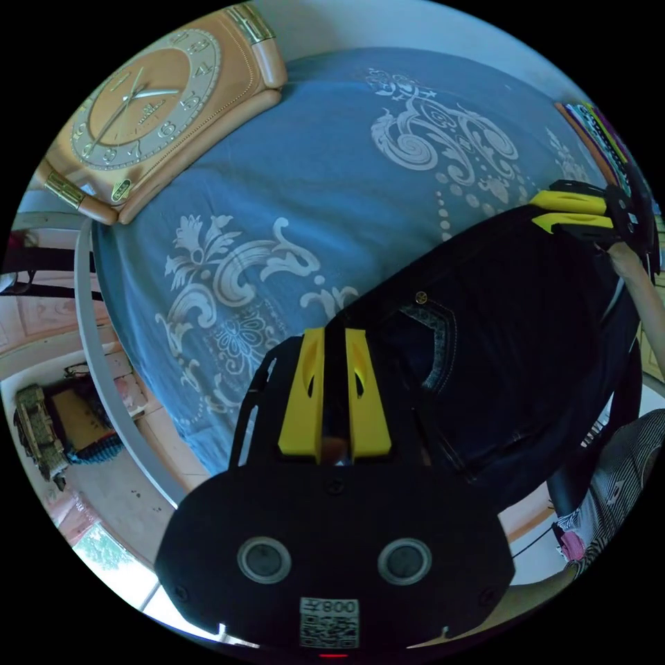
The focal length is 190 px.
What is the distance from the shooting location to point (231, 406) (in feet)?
0.741

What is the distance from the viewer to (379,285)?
176mm

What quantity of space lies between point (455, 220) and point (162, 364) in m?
0.432

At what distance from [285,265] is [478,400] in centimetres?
26.1

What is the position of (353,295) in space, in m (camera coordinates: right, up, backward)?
(0.018, 0.042, -0.191)

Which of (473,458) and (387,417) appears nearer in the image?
(387,417)

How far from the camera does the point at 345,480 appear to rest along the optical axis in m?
0.048

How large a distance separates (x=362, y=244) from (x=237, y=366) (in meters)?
0.195

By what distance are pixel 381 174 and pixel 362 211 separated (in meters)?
0.052

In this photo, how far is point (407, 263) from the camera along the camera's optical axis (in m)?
0.180

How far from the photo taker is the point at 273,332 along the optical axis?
0.670 feet

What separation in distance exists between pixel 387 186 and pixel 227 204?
0.185m

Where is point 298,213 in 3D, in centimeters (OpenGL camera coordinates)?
(-3.9, 13.0, -17.8)

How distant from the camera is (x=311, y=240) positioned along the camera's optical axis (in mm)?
183

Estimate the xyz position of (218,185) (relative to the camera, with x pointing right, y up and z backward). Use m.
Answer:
(-0.149, 0.193, -0.175)

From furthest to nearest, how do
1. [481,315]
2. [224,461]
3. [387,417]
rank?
[224,461] > [481,315] > [387,417]

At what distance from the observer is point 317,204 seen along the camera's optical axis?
175mm

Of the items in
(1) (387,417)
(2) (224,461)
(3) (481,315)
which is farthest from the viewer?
(2) (224,461)

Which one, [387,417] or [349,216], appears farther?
[349,216]

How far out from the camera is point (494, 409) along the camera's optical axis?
176mm

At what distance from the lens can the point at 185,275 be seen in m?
0.200

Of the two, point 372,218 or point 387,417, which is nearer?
point 387,417

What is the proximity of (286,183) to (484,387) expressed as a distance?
12.52 inches
